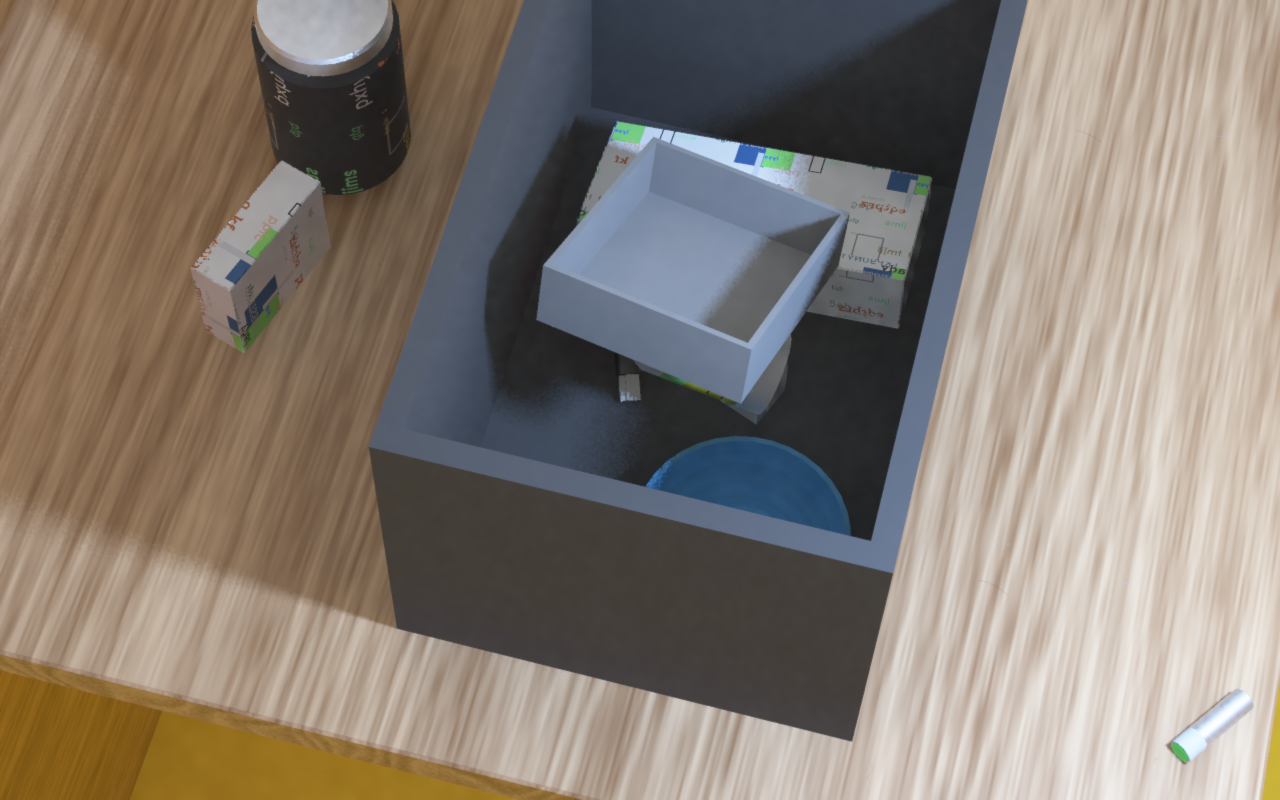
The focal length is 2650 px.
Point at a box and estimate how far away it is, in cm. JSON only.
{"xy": [261, 256], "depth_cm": 150.9}
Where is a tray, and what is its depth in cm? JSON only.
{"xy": [693, 268], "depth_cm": 144.5}
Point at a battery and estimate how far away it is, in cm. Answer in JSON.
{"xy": [1212, 725], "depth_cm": 144.2}
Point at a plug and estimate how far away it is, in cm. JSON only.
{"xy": [627, 378], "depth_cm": 153.6}
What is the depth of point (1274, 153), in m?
1.64
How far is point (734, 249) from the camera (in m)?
1.46
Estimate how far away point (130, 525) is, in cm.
150.4
